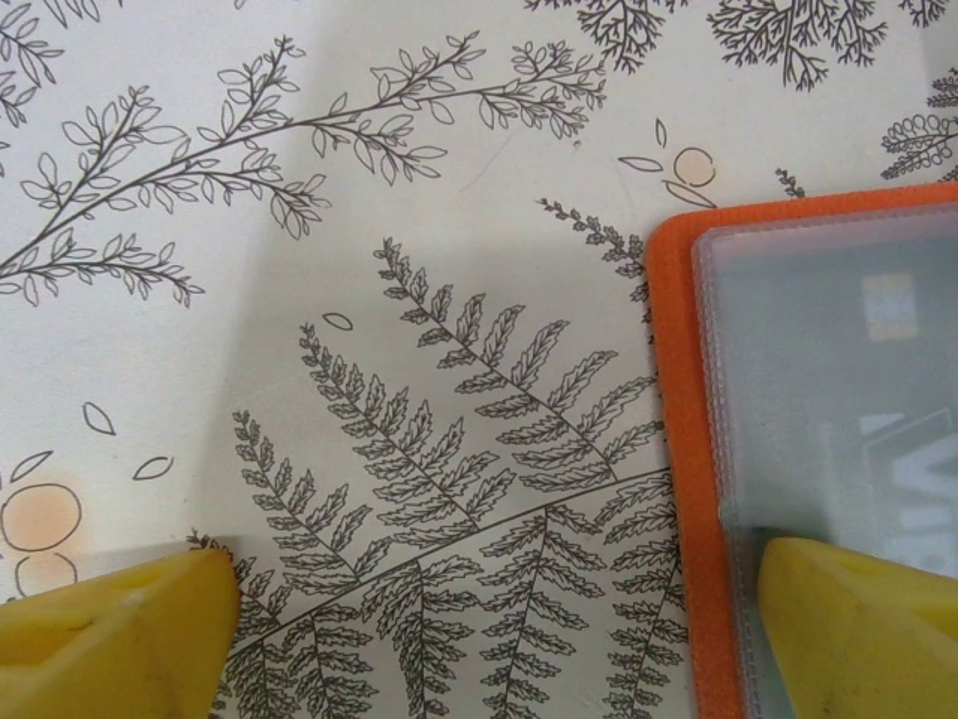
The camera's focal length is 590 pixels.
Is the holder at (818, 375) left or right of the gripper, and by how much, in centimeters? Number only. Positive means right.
5.5
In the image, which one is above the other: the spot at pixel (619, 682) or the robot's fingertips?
the robot's fingertips
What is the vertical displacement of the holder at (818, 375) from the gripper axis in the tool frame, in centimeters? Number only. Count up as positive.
2.7
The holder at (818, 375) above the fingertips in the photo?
yes
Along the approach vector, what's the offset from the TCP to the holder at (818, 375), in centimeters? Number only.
1.8
